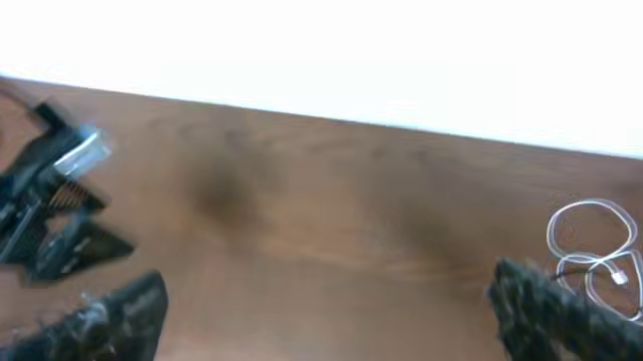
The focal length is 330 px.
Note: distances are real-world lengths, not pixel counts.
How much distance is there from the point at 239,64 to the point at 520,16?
0.524m

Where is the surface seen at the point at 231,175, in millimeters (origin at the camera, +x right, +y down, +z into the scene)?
(-179, -6, 674)

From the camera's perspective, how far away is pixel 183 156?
707 millimetres

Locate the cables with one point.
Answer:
(603,263)

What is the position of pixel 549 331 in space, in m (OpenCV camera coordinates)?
(0.050, 0.033, 0.071)

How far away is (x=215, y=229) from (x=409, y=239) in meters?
0.355

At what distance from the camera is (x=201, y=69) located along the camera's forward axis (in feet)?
2.400

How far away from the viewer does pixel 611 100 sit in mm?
587

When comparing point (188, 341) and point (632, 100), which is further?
point (632, 100)

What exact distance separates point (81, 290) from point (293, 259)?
358mm

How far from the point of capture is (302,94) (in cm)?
72.7

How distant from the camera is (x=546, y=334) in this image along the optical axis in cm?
7.1

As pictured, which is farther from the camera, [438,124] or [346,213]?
[438,124]

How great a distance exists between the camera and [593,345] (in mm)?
60

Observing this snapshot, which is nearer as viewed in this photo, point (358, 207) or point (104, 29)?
point (358, 207)

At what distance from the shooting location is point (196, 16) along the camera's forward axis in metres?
0.630

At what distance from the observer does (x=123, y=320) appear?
0.247 ft

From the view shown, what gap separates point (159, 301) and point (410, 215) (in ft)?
1.862
